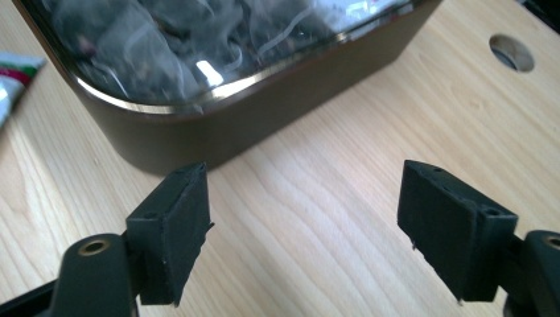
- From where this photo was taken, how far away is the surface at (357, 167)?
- The camera is separated from the surface at (357, 167) by 0.190 m.
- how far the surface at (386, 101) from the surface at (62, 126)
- distance from the surface at (386, 101) to the surface at (62, 126) is roughly 0.215 m
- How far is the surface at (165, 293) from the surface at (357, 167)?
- The surface at (357, 167) lies at a distance from the surface at (165, 293) of about 0.148 m.
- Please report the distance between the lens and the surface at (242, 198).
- The surface at (242, 198) sits 0.165 m from the camera.
